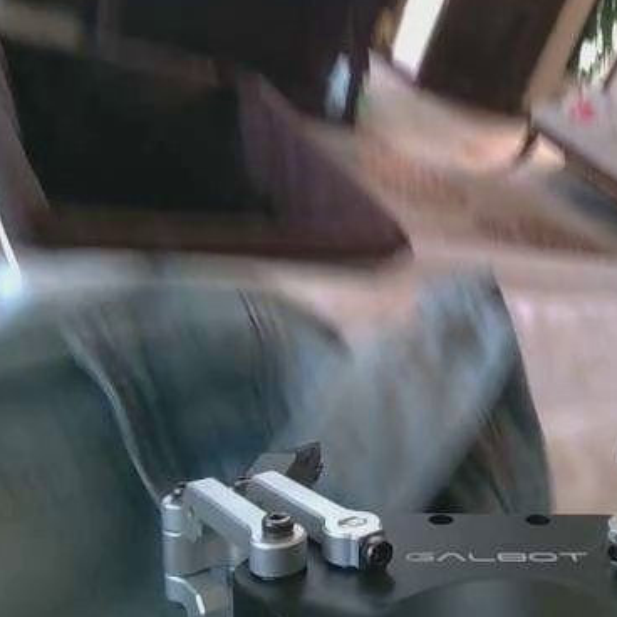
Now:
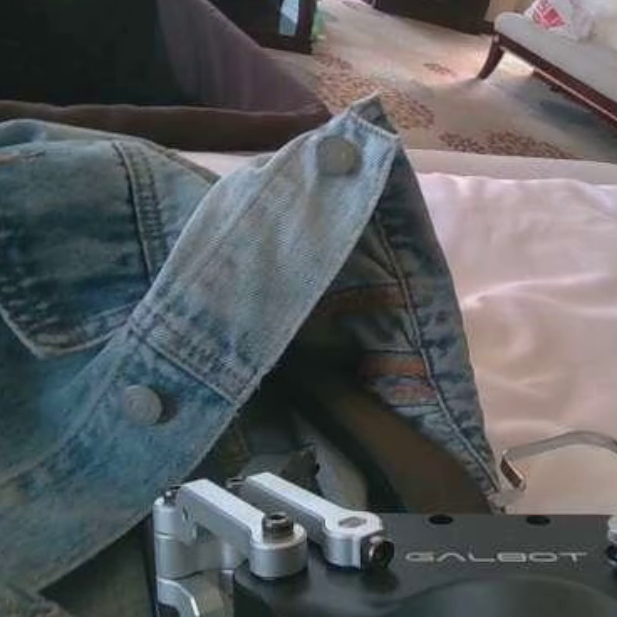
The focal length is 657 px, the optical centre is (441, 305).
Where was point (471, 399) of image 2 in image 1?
hidden
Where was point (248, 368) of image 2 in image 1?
hidden
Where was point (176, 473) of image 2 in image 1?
out of view
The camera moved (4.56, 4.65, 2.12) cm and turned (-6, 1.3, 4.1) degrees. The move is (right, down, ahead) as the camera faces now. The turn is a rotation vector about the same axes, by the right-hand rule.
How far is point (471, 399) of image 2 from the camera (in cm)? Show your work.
Match in image 1: hidden, so can't triangulate
Estimated depth ≈ 32.2 cm
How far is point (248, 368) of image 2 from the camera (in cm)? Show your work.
Match in image 1: hidden, so can't triangulate
Estimated depth ≈ 25.0 cm
